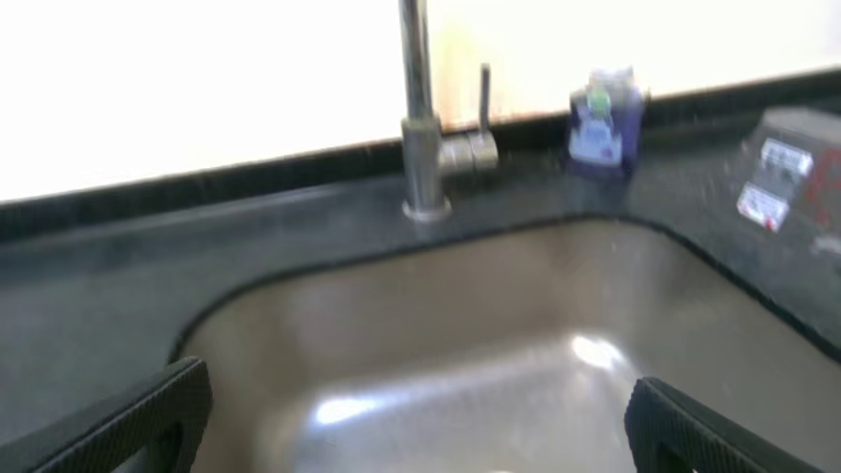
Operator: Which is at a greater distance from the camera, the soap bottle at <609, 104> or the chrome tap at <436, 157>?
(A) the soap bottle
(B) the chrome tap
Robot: A
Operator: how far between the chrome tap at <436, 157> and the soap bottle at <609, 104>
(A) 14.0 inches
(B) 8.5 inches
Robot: B
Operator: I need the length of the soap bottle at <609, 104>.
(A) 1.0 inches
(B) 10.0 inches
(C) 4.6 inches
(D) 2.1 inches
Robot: C
